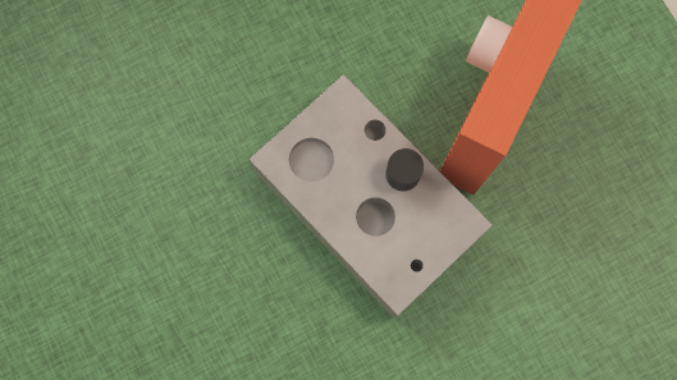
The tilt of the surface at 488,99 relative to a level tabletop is 0 degrees.
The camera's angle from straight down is 13 degrees.
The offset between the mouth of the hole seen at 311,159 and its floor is 10mm.
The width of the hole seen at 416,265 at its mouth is 11mm.
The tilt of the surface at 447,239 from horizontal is 0 degrees.
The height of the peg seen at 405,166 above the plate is 29mm.
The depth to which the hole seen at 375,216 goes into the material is 21mm.
